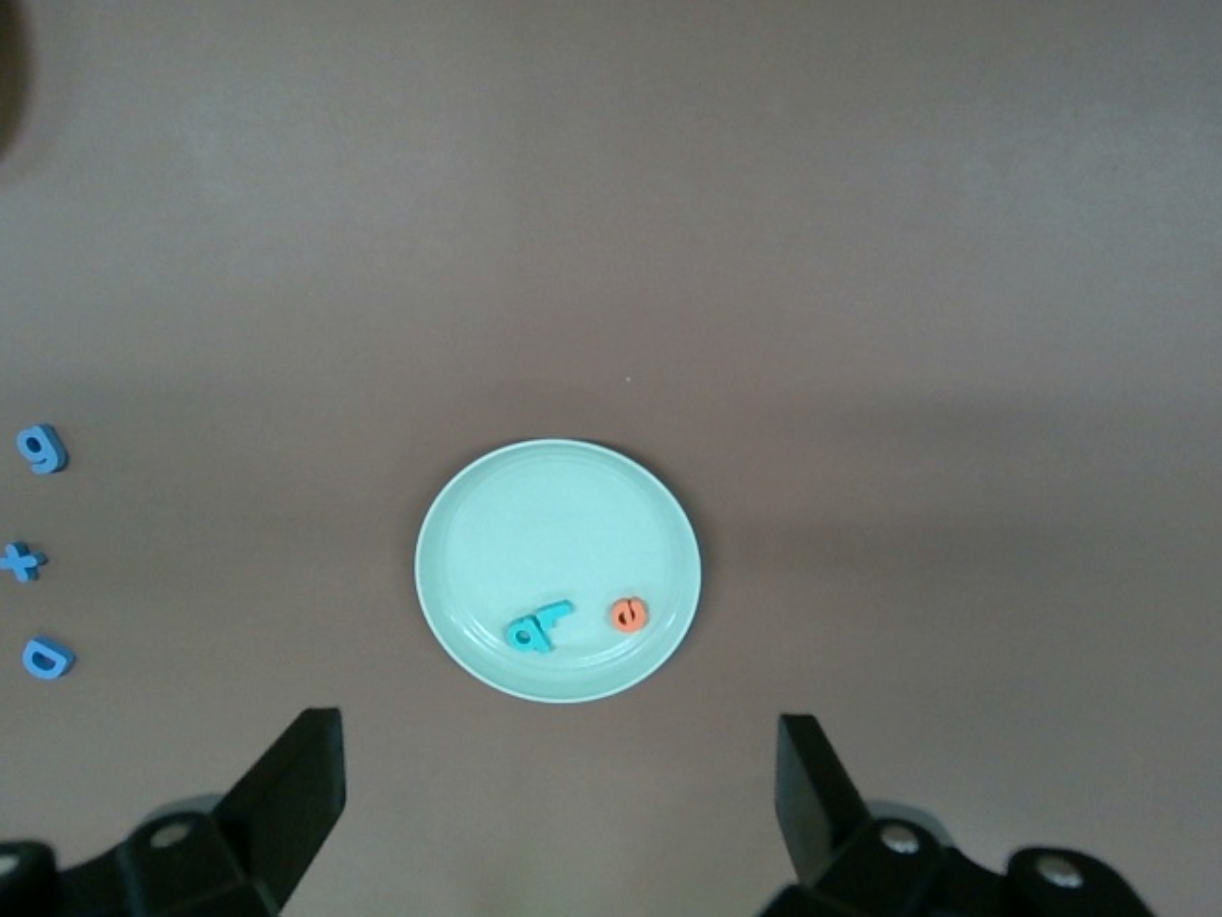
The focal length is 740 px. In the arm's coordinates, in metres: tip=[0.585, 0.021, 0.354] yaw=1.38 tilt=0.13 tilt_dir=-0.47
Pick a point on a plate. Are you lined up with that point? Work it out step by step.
Plate: at (537, 526)
Going straight down, the gripper lands at: (613, 426)
Gap right in the picture ~ -0.054 m
Gap up in the picture ~ -0.073 m
Picture right, in the arm's axes = (cos(yaw), sin(yaw)) = (cos(1.38), sin(1.38)) = (0.190, 0.982)
Picture up, in the arm's axes = (-sin(yaw), cos(yaw)) = (-0.982, 0.190)
Move = gap right * picture right + gap up * picture up = -0.054 * (0.190, 0.982) + (-0.073) * (-0.982, 0.190) = (0.061, -0.067) m
New position = tip + move = (0.585, 0.021) + (0.061, -0.067) = (0.646, -0.046) m
Length of the move = sqrt(0.061**2 + (-0.067)**2) = 0.091 m
Lined up (within 0.02 m)? 0.091 >= 0.02, so no
